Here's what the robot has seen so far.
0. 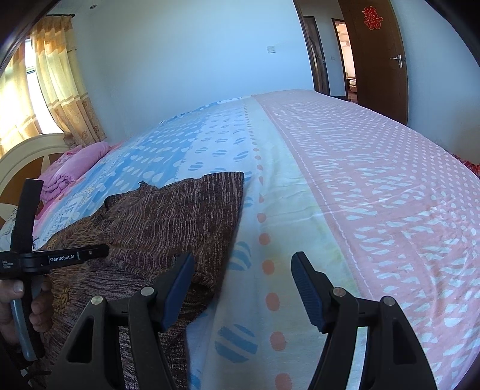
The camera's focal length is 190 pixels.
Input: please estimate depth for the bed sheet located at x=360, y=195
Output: The bed sheet located at x=360, y=195 lies at roughly 181mm from the camera.
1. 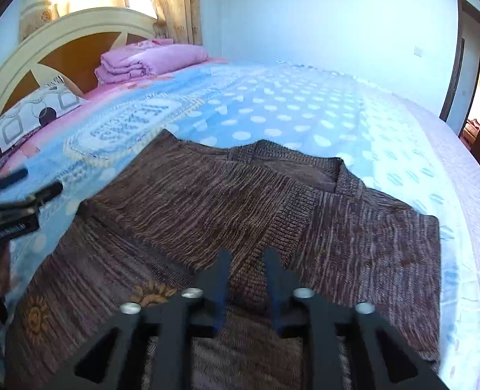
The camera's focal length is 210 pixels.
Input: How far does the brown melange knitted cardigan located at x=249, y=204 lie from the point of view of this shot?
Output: The distance from the camera to the brown melange knitted cardigan located at x=249, y=204 is 207mm.
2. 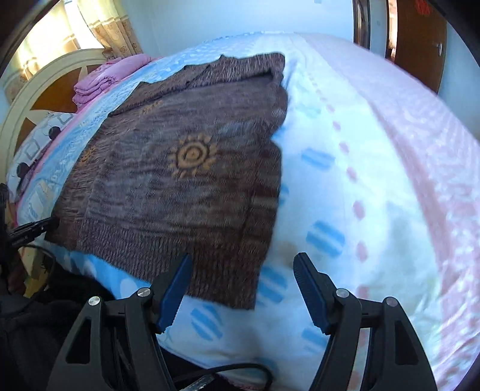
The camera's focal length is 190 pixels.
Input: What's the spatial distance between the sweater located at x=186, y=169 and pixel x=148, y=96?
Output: From the sweater located at x=186, y=169 to pixel x=148, y=96 it is 332mm.
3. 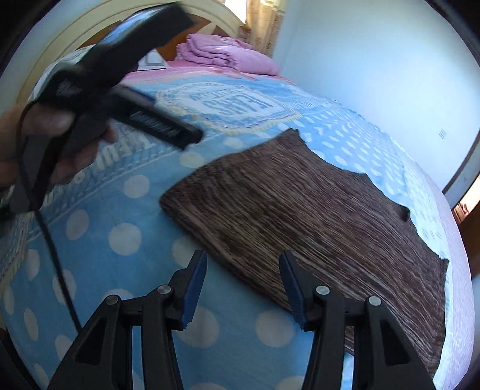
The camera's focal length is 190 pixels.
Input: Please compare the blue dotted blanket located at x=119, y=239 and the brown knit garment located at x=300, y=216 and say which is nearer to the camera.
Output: Between the blue dotted blanket located at x=119, y=239 and the brown knit garment located at x=300, y=216, the lens is nearest to the blue dotted blanket.
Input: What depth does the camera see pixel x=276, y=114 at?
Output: From where the picture was taken, pixel x=276, y=114 is about 367mm away.
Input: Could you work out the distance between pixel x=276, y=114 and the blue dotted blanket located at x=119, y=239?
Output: Straight-line distance, pixel x=276, y=114 to the blue dotted blanket located at x=119, y=239: 380mm.
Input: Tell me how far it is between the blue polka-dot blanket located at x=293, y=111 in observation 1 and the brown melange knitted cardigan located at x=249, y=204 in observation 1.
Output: The brown melange knitted cardigan located at x=249, y=204 in observation 1 lies at a distance from the blue polka-dot blanket located at x=293, y=111 in observation 1 of about 306mm.
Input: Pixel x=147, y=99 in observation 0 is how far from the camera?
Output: Pixel x=147, y=99 in observation 0 sits 1737mm from the camera.
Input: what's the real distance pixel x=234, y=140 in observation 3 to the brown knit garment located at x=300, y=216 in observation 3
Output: The straight-line distance between pixel x=234, y=140 in observation 3 and the brown knit garment located at x=300, y=216 in observation 3 is 141mm.
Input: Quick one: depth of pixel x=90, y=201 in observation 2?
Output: Pixel x=90, y=201 in observation 2 appears at a camera distance of 173mm.
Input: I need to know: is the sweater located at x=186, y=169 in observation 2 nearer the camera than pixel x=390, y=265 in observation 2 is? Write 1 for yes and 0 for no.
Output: 0
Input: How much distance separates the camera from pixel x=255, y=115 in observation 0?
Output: The estimated depth of pixel x=255, y=115 in observation 0 from the camera is 554mm.
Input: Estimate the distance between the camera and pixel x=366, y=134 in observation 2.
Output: The range from the camera to pixel x=366, y=134 in observation 2 is 157mm.
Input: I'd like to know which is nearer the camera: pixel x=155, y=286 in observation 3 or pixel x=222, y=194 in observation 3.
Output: Of the two, pixel x=155, y=286 in observation 3 and pixel x=222, y=194 in observation 3, the one nearest the camera is pixel x=155, y=286 in observation 3.
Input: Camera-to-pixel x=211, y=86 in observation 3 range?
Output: From the lens, pixel x=211, y=86 in observation 3 is about 438mm away.
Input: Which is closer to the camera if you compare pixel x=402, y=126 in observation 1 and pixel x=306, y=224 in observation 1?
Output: Looking at pixel x=402, y=126 in observation 1 and pixel x=306, y=224 in observation 1, the camera sits closer to pixel x=306, y=224 in observation 1.
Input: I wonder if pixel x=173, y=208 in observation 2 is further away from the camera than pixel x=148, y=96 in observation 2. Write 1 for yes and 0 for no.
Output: 0
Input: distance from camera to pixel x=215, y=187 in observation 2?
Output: The picture puts pixel x=215, y=187 in observation 2 at a depth of 153mm.
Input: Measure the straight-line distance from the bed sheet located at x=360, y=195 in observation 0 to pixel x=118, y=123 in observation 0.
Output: The straight-line distance between the bed sheet located at x=360, y=195 in observation 0 and pixel x=118, y=123 in observation 0 is 2615mm.
